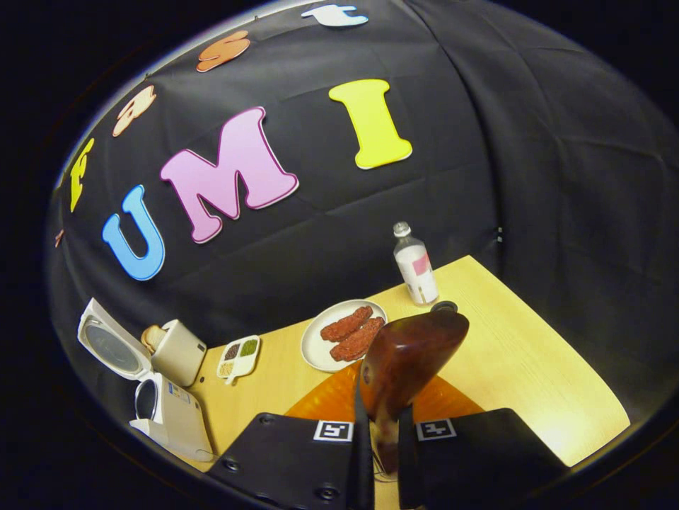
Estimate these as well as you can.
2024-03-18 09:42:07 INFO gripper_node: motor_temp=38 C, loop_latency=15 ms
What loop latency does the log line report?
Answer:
15 ms
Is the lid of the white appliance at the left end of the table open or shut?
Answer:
Open
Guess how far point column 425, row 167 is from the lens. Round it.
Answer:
23 in
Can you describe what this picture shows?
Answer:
A gripper holds a dark brown wooden utensil over a light wooden table with a plate of food, a bottle and white appliances, in front of a black backdrop with colorful letters.
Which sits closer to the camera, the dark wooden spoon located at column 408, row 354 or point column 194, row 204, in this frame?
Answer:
the dark wooden spoon located at column 408, row 354
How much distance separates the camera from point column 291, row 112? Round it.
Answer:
19 in
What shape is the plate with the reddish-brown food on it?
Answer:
Round
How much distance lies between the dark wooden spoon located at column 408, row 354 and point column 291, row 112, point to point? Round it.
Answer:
26 in
